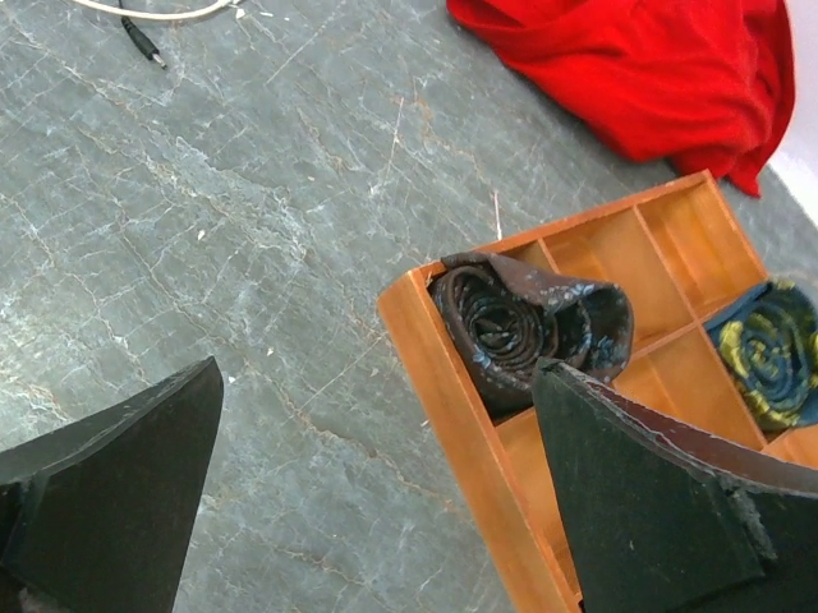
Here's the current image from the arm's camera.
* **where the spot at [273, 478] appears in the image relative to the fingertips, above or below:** below
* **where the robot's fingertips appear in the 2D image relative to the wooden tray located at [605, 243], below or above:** below
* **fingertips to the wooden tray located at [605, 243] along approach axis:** 18.8 cm
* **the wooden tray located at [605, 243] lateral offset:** 15.2 cm right
